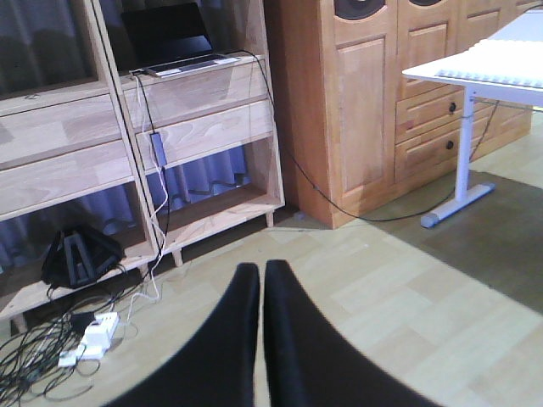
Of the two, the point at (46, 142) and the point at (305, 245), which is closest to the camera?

the point at (46, 142)

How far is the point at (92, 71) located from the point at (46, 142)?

approx. 1.3 feet

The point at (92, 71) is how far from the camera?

approx. 5.1 feet

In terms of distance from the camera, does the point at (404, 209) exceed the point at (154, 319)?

yes

